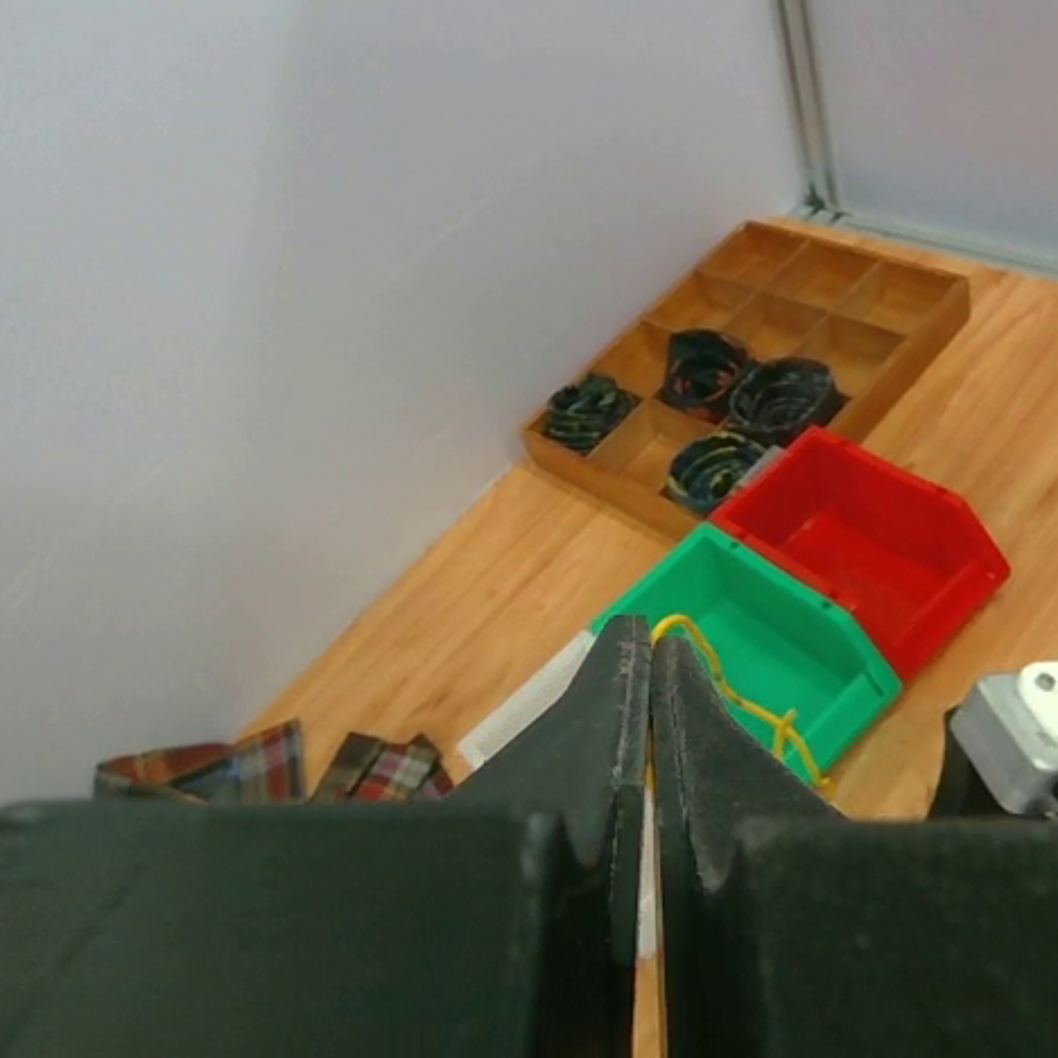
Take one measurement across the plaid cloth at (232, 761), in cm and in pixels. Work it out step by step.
Physical span ≈ 14.3 cm
Opposite edges: (107, 761), (301, 761)
Span in the image = 301 − 107 = 194 px
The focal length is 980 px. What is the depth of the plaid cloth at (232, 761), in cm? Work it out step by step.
Depth = focal length × physical span / span in the image = 980 × 14.3 / 194 = 72.2 cm
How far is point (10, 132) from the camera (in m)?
0.547
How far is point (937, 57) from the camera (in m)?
0.921
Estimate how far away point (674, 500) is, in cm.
78.8
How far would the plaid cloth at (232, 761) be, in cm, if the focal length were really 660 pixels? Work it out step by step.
Depth = focal length × physical span / span in the image = 660 × 14.3 / 194 = 48.6 cm
